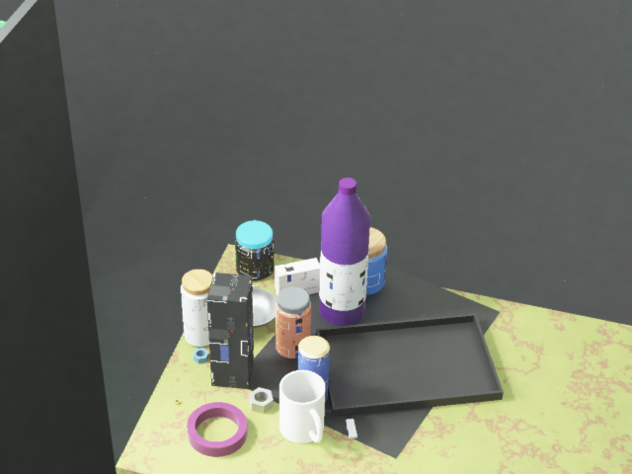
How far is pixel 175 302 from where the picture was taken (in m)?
3.686

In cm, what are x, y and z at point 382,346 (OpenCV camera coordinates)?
(12.4, 20.3, 238.4)

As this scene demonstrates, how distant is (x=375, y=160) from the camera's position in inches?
165.68

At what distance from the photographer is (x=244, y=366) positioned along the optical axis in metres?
2.262

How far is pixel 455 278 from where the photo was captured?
3.784 metres

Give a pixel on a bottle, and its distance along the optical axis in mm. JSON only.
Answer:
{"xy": [344, 257], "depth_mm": 2312}

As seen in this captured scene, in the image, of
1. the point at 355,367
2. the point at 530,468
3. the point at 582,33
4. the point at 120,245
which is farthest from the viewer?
the point at 582,33

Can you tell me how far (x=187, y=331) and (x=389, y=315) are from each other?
38.9cm

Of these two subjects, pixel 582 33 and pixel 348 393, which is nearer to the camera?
pixel 348 393

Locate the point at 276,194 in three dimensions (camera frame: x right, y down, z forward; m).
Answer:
(-0.127, -0.136, 4.067)

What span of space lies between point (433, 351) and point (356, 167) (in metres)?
1.856

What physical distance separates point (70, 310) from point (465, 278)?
1.437m

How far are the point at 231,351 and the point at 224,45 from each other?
263.8 cm

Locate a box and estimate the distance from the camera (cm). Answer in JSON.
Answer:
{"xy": [231, 330], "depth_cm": 220.5}

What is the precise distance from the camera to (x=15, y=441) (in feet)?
8.411

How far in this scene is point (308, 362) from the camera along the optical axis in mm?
2193

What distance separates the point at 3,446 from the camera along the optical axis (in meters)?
2.511

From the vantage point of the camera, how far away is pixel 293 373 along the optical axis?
2.198 meters
